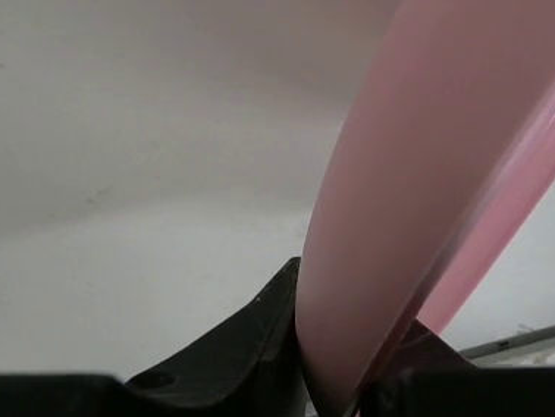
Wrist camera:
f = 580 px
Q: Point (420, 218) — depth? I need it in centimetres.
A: 6.1 cm
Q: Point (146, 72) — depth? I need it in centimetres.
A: 21.0 cm
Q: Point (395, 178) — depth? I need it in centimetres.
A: 6.2 cm
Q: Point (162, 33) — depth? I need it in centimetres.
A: 20.0 cm
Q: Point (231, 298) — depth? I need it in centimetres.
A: 31.2 cm
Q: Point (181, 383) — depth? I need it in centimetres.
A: 7.2 cm
